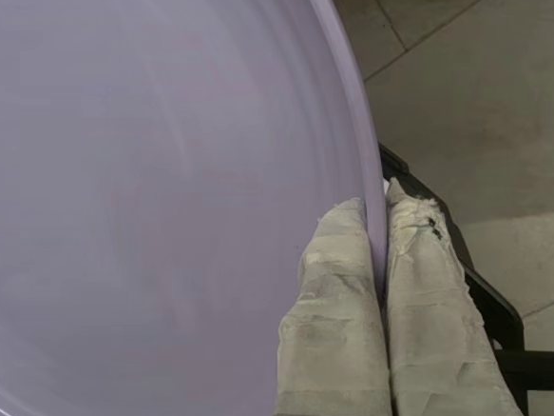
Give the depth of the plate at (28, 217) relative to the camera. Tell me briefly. The plate at (28, 217) appears at a camera distance of 189 mm.
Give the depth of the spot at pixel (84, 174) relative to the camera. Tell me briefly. The spot at pixel (84, 174) appears at a camera distance of 177 mm.
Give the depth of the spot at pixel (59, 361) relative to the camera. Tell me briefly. The spot at pixel (59, 361) appears at a camera distance of 200 mm.
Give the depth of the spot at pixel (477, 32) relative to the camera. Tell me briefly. The spot at pixel (477, 32) appears at a camera distance of 658 mm.
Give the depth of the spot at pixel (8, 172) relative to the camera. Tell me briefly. The spot at pixel (8, 172) appears at a camera distance of 186 mm.
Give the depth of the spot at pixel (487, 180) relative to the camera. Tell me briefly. The spot at pixel (487, 180) appears at a camera distance of 678 mm.
